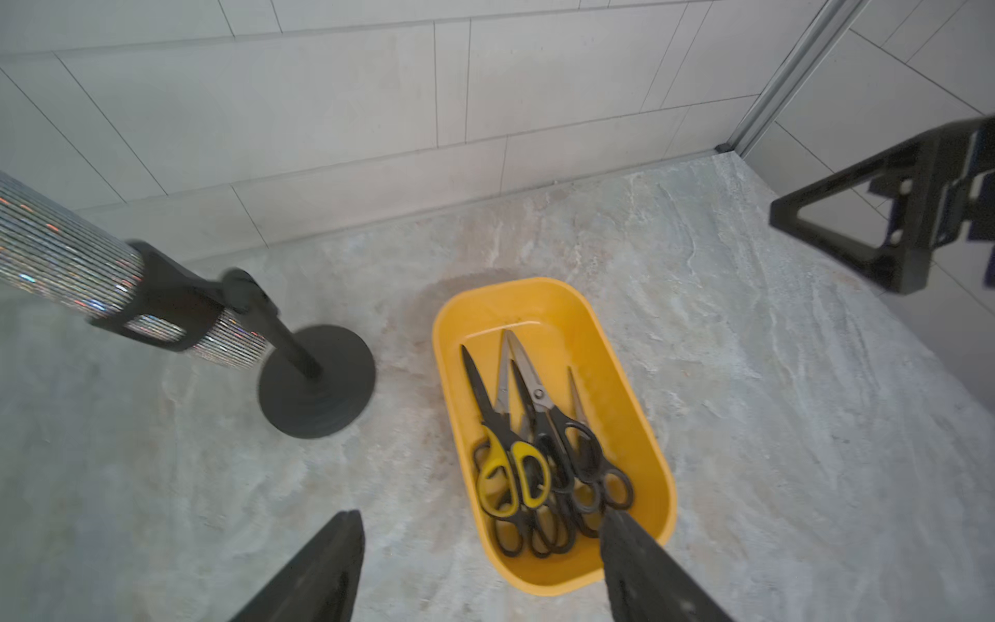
| end effector tip to the black round stand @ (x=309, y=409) distance (cm) | 28.0 |
| lateral correction for the scissors @ (x=520, y=458) (cm; use signs: + is right) | +2.8 |
| the scissors @ (x=520, y=458) forward separation from the jaw tips along the approach axis (cm) | 16.5 |
